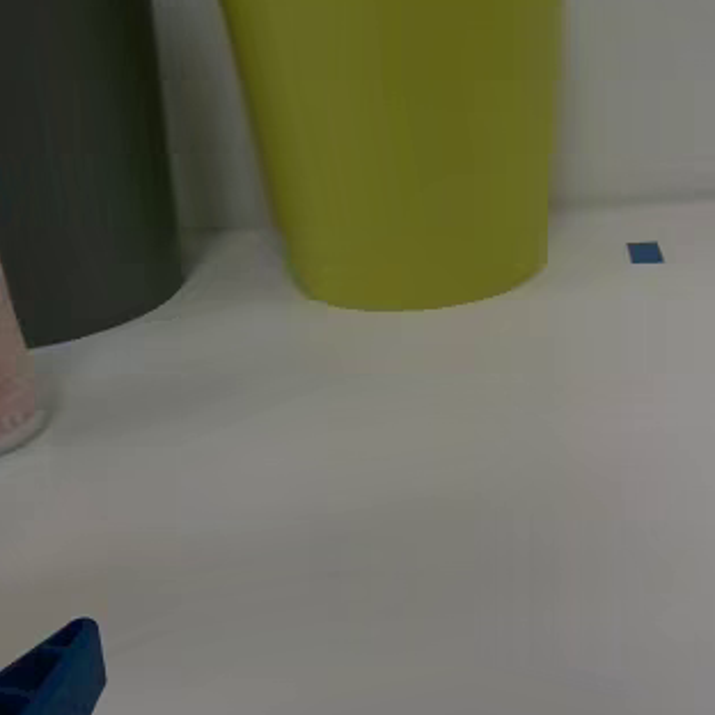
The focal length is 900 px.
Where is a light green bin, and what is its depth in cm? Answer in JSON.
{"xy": [397, 35], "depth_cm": 42.2}
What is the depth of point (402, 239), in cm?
47.4
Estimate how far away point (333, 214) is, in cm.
47.7
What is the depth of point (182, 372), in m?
0.446
